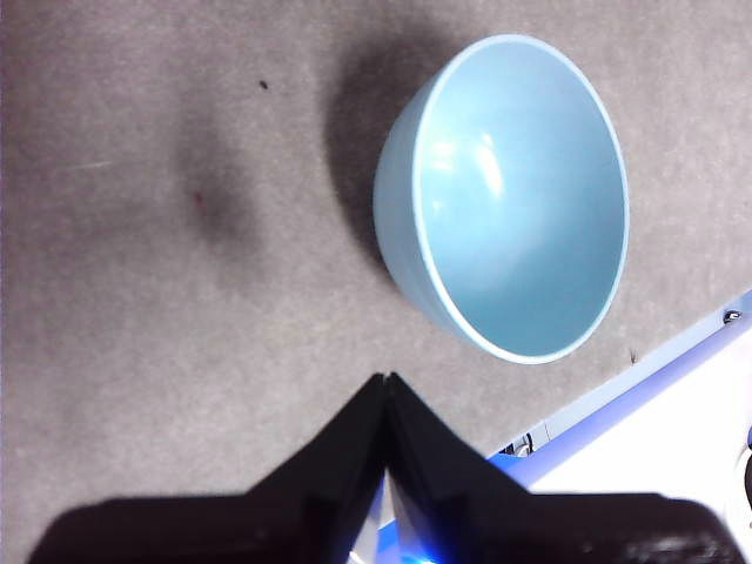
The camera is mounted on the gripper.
end effector tip to the blue bowl located at (502, 210) distance: 16.2 cm
